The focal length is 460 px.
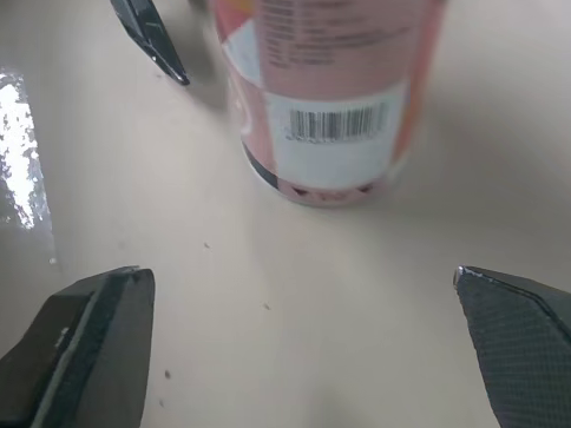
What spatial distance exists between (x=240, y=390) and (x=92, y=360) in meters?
0.081

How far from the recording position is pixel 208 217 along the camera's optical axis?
6.48 inches

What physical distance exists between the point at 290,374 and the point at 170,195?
0.258 ft

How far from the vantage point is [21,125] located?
0.188 meters

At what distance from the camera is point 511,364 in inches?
3.19

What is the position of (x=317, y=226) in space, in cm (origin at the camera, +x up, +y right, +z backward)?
(-0.5, 1.1, -15.9)

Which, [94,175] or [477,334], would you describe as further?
[94,175]

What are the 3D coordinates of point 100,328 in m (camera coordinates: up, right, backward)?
(-0.017, -0.027, -0.066)

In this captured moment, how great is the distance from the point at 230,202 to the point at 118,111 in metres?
0.068

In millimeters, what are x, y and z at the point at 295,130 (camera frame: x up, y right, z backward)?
(22, 2, -127)

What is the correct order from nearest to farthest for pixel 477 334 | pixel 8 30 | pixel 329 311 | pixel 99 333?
pixel 99 333 < pixel 477 334 < pixel 329 311 < pixel 8 30

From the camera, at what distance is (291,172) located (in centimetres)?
14.7

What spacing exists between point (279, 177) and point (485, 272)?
76mm

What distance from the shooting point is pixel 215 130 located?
184mm

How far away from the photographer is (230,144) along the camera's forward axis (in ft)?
0.591

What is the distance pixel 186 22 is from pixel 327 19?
5.56 inches

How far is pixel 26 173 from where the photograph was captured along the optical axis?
177 mm

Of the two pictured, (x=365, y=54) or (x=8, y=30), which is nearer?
(x=365, y=54)

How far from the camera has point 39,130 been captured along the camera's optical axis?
187 millimetres

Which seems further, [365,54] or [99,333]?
[365,54]

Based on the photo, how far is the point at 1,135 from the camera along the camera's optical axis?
185mm

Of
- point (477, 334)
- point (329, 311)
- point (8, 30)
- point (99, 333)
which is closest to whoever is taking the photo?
point (99, 333)

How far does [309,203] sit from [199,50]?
0.095 metres
